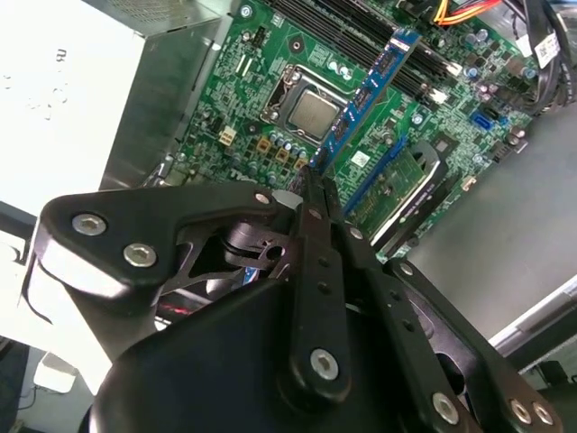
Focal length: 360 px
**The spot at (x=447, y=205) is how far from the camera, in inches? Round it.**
13 in

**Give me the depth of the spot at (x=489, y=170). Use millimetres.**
309 mm

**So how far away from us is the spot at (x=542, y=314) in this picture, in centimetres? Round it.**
19 cm

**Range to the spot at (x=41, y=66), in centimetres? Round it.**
15 cm

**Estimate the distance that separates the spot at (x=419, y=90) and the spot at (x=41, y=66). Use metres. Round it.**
0.24 m

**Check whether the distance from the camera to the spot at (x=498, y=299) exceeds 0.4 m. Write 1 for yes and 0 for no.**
0

